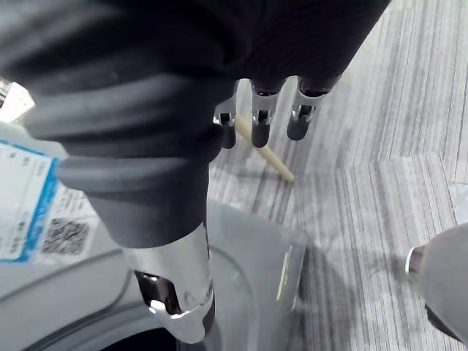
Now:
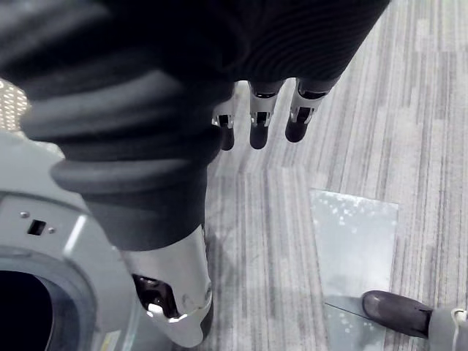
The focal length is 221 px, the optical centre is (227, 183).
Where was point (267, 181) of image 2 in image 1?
[380, 176]
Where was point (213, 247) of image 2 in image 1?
[314, 258]
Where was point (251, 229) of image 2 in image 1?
[364, 237]
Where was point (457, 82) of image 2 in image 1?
out of view
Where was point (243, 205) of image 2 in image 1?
[349, 207]
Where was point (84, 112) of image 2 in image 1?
on the gripper
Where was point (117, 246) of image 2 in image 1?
on the gripper
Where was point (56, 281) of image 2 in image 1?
hidden
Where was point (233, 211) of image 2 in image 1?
[336, 214]
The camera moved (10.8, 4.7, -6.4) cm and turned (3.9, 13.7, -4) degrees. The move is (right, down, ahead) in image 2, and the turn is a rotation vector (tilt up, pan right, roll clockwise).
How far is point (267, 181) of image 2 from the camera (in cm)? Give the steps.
Same point in image 1: (380, 176)
Lens distortion: small
With the camera's turn undone = (380, 176) rotated by (-3.9, -13.7, 4) degrees = (312, 199)
Shift in x = 312 - 267 = 45 px
Pixels from centre = 312 - 227 = 85 px
Depth = (focal length · move right - pixels from centre · move ahead) / shift = (221 · 10.8 - 85 · (-6.4)) / 45 = (2386.8 - (-544)) / 45 = 2930.8 / 45 = 65.1 cm
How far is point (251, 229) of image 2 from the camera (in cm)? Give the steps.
Same point in image 1: (364, 237)
Lens distortion: small
With the camera's turn undone = (364, 237) rotated by (-3.9, -13.7, 4) degrees = (297, 254)
Shift in x = 297 - 251 = 46 px
Pixels from centre = 297 - 227 = 70 px
Depth = (focal length · move right - pixels from centre · move ahead) / shift = (221 · 10.8 - 70 · (-6.4)) / 46 = (2386.8 - (-448)) / 46 = 2834.8 / 46 = 61.6 cm
